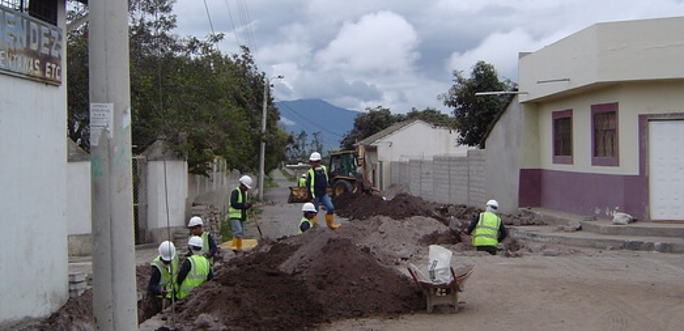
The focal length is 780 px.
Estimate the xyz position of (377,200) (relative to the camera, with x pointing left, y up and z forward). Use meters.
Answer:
(-1.39, -1.39, 30.51)

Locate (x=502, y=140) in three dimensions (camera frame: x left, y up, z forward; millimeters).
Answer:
(-5168, 798, 24871)

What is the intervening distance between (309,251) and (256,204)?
2834 cm

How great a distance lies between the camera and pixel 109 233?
551cm

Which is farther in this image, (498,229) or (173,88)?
(173,88)

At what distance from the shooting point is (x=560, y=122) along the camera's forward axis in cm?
2184

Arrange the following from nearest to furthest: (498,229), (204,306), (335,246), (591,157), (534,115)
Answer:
(204,306), (335,246), (498,229), (591,157), (534,115)

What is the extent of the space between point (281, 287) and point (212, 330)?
136cm

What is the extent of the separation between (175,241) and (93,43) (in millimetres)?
12634

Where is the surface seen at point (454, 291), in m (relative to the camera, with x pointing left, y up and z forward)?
(-1.36, -1.52, 9.38)

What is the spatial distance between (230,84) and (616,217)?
1242 cm

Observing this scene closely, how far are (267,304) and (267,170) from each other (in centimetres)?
5134

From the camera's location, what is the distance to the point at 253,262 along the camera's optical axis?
13.5 meters

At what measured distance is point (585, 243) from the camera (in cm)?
1668

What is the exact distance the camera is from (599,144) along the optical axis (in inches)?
757

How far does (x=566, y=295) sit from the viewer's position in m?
10.6

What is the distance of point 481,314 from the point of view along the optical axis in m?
9.39

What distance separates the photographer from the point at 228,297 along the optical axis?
373 inches

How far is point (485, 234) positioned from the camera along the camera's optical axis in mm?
14597

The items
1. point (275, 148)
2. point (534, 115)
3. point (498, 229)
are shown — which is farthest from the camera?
point (275, 148)

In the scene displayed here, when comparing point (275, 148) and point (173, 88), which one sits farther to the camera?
point (275, 148)

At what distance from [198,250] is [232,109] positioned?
12450mm
